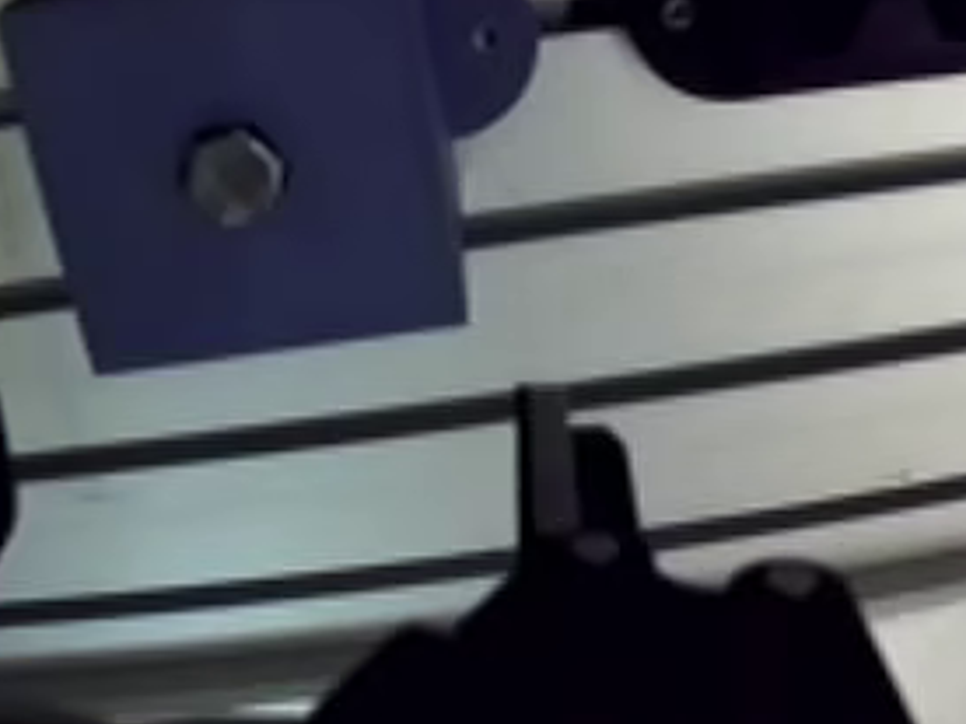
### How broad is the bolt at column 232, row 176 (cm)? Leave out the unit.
1.8

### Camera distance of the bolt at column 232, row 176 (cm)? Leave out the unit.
23.6

